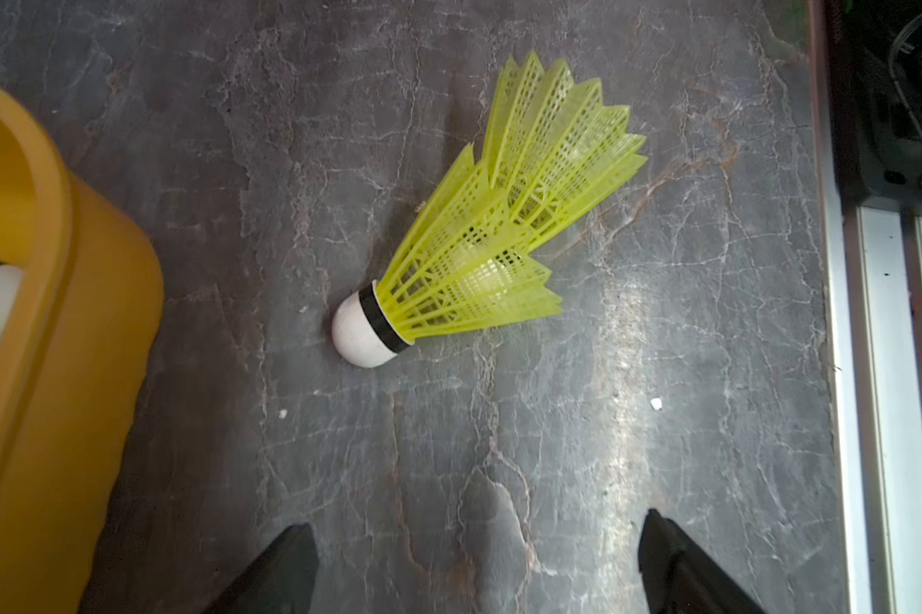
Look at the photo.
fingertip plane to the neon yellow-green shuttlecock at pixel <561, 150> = 3.3 inches
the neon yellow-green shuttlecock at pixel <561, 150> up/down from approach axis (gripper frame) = 2.7 inches up
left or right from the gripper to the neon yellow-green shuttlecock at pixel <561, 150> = right
